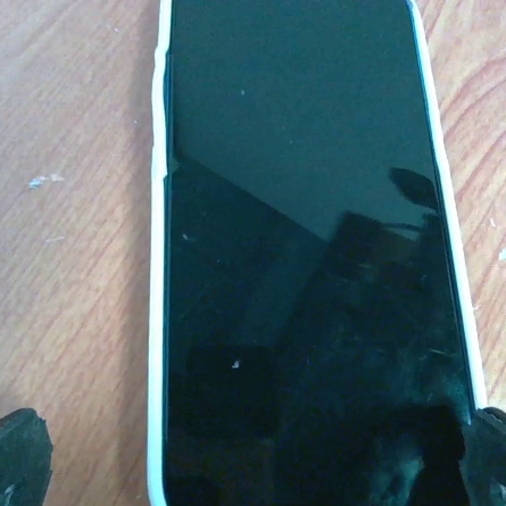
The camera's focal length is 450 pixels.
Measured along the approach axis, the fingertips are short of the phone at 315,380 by 8 mm.
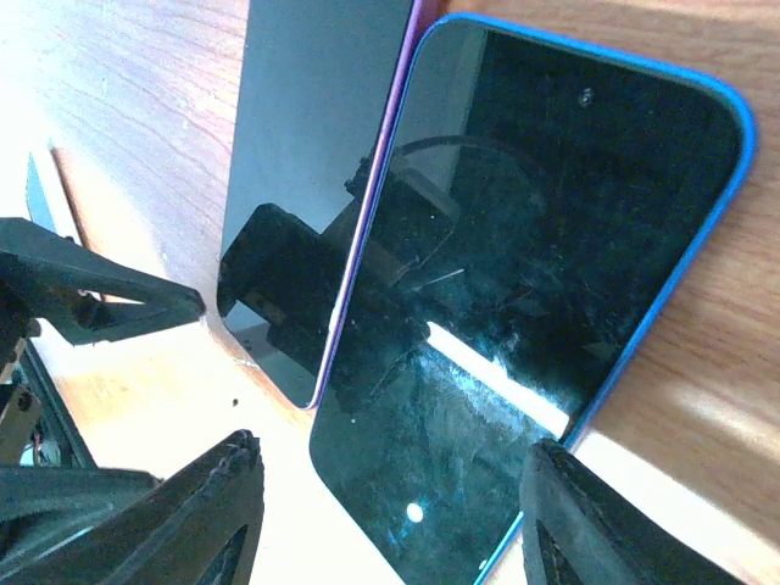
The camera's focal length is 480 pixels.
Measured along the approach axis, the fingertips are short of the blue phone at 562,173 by 20 mm.
